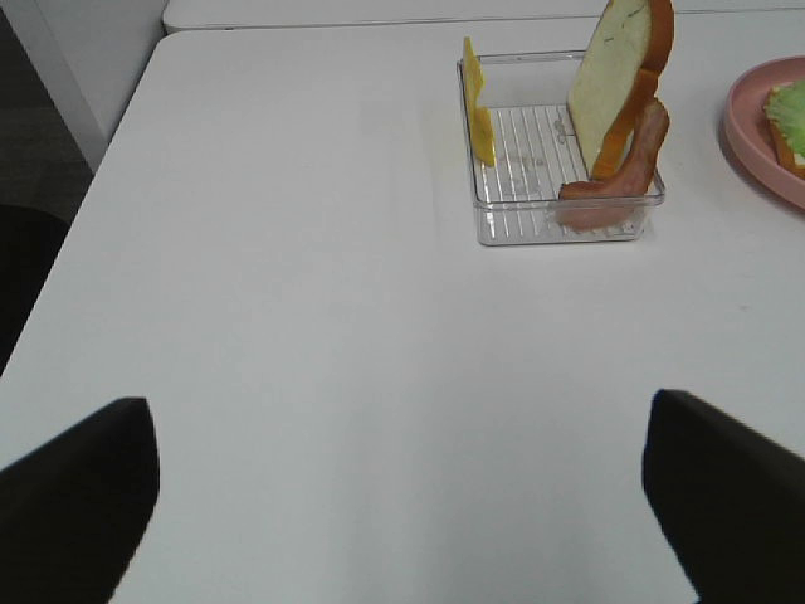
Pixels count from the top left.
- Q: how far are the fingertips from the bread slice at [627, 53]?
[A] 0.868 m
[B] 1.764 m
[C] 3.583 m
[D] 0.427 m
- [D] 0.427 m
